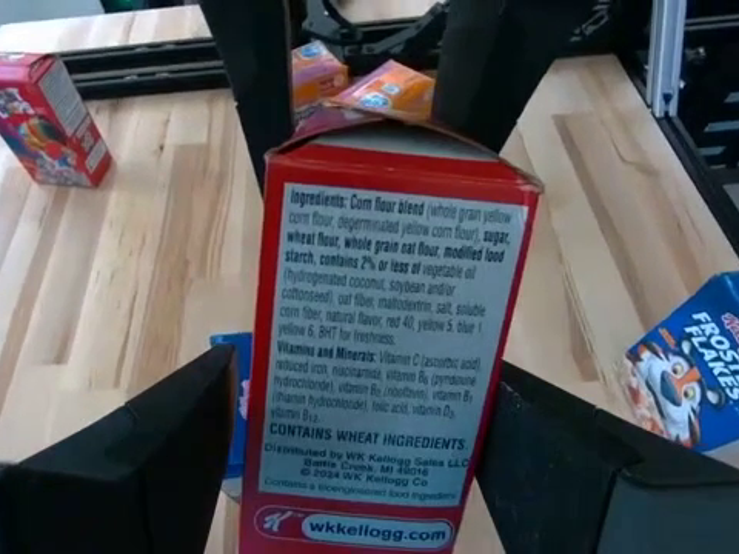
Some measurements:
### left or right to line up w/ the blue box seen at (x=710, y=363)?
right

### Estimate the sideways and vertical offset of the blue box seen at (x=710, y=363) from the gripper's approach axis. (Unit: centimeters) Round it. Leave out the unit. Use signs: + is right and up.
21, -8

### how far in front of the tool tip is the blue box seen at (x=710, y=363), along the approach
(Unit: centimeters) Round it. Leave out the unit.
14

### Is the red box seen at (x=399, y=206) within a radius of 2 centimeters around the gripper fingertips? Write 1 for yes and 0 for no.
0

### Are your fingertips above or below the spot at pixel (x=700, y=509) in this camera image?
above

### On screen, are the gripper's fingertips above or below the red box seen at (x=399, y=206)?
below

